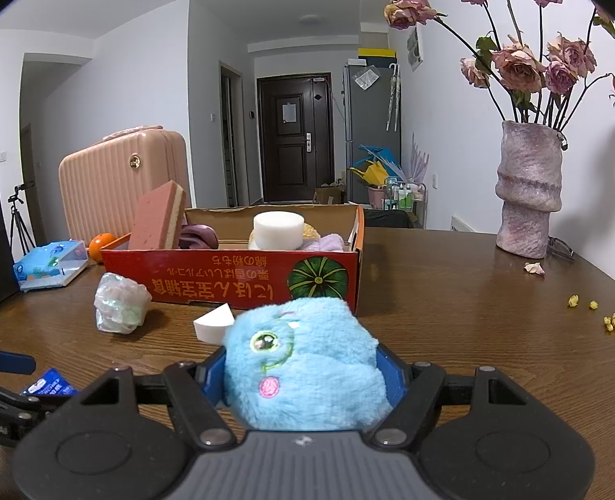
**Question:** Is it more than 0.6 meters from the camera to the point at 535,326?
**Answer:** no

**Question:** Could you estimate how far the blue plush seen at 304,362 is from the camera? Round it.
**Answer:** 0.1 meters

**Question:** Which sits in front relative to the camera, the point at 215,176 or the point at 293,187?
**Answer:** the point at 215,176

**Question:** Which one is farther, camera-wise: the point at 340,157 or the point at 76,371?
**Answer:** the point at 340,157

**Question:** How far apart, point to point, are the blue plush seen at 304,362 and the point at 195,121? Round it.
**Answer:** 3.1 meters

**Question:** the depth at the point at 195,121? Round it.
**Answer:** 2.6 meters

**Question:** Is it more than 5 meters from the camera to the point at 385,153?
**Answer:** no

